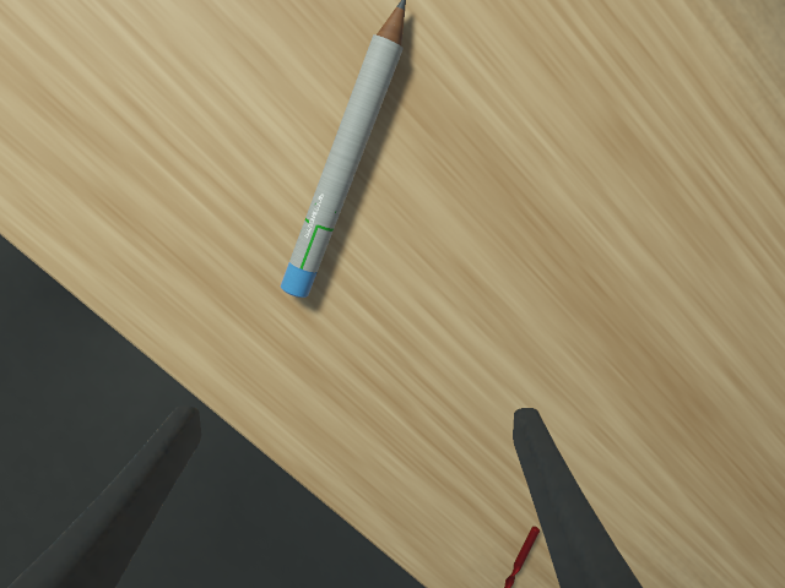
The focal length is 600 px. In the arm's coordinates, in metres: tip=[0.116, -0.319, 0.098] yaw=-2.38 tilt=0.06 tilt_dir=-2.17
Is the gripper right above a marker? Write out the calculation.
Marker: at (345, 154)
Where the gripper would land: (361, 254)
Offset right in the picture ≈ -0.007 m
Offset up in the picture ≈ 0.051 m
Picture right, in the arm's axes = (cos(yaw), sin(yaw)) = (cos(-2.38), sin(-2.38)) = (-0.724, -0.690)
Picture up, in the arm's axes = (-sin(yaw), cos(yaw)) = (0.690, -0.724)
Move = offset right · picture right + offset up · picture up = -0.007 · (-0.724, -0.690) + 0.051 · (0.690, -0.724) = (0.040, -0.032) m
Goal = tip + move = (0.116, -0.319) + (0.040, -0.032) = (0.156, -0.351) m
Length of the move = √(0.040² + (-0.032)²) = 0.051 m
Lined up (within 0.02 m)? 0.051 ≥ 0.02, so no
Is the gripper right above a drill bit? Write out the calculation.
Drill bit: at (523, 555)
Where the gripper would land: (361, 254)
Offset right in the picture ≈ 0.094 m
Offset up in the picture ≈ -0.185 m
Picture right, in the arm's axes = (cos(yaw), sin(yaw)) = (cos(-2.38), sin(-2.38)) = (-0.724, -0.690)
Picture up, in the arm's axes = (-sin(yaw), cos(yaw)) = (0.690, -0.724)
Move = offset right · picture right + offset up · picture up = 0.094 · (-0.724, -0.690) + (-0.185) · (0.690, -0.724) = (-0.196, 0.069) m
Goal = tip + move = (0.116, -0.319) + (-0.196, 0.069) = (-0.080, -0.250) m
Length of the move = √((-0.196)² + 0.069²) = 0.208 m
Lined up (within 0.02 m)? 0.208 ≥ 0.02, so no
